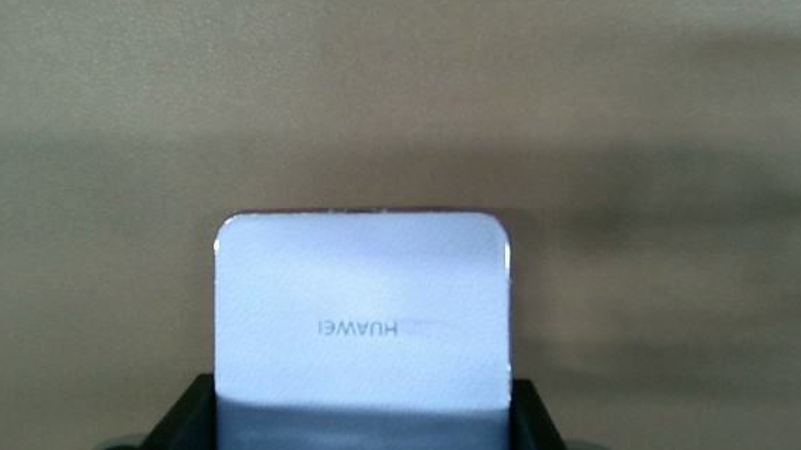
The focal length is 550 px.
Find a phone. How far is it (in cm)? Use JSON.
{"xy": [364, 320], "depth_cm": 13.8}
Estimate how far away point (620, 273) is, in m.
0.153
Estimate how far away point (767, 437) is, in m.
0.158
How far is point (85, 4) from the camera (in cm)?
14.8
